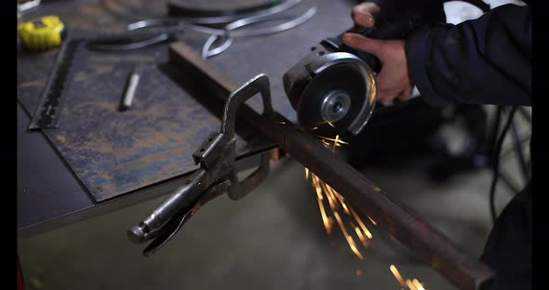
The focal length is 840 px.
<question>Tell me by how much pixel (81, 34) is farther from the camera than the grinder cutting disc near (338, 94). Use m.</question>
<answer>0.38 meters.</answer>
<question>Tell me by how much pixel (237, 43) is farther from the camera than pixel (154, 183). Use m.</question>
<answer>0.39 meters.</answer>
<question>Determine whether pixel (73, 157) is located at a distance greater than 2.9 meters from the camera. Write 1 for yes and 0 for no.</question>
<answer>0</answer>
